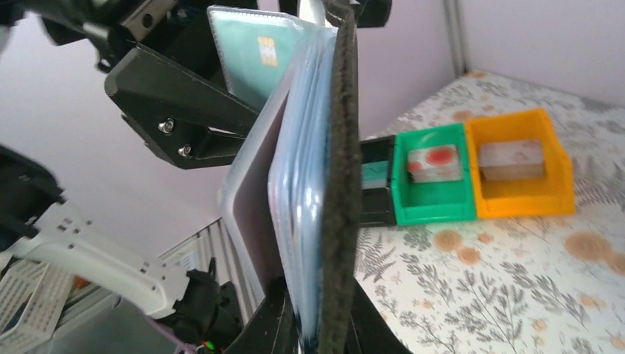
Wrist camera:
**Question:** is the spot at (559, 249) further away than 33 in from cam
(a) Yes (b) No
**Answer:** (b)

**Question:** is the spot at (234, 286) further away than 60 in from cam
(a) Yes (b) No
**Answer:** (b)

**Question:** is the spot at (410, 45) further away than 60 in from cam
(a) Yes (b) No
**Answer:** (b)

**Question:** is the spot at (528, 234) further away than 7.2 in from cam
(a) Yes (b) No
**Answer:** (a)

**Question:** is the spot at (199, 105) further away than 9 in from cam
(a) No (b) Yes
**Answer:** (a)

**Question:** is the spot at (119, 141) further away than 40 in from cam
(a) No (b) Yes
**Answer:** (a)

